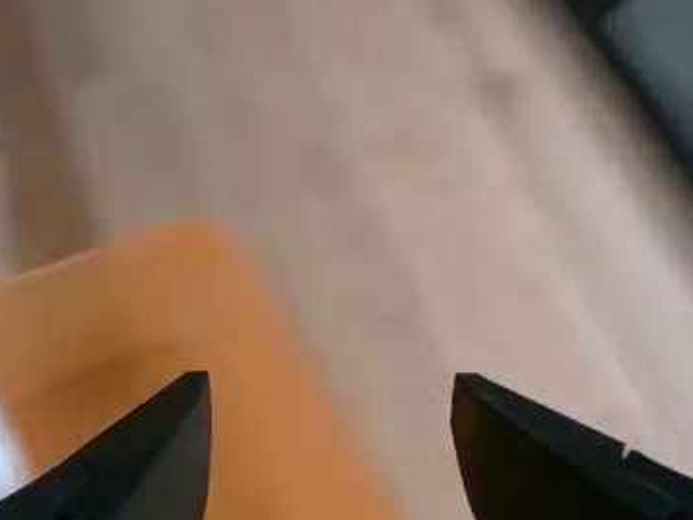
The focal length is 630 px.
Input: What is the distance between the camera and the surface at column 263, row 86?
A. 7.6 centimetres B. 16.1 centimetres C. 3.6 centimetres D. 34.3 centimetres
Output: D. 34.3 centimetres
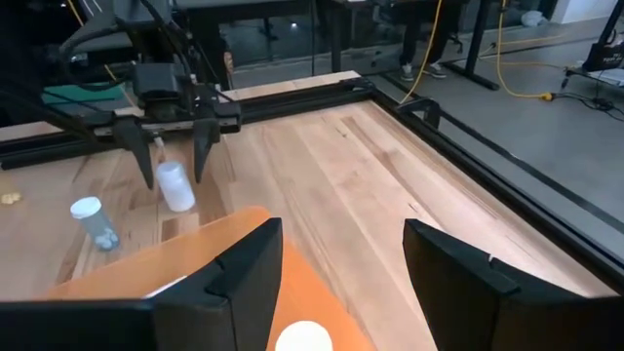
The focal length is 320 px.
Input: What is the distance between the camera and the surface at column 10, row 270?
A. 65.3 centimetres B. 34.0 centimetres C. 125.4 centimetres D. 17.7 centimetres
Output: B. 34.0 centimetres
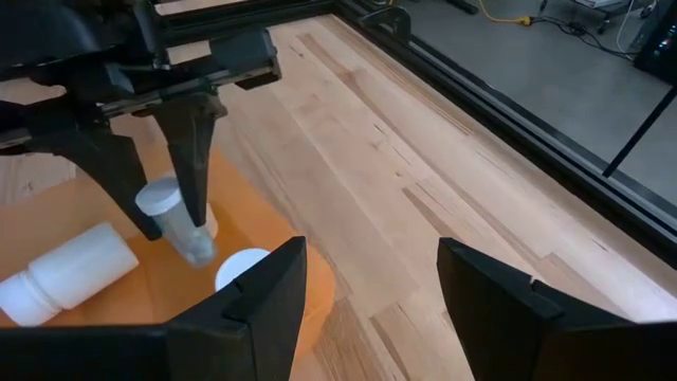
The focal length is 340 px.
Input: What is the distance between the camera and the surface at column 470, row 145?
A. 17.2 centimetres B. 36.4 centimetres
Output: B. 36.4 centimetres
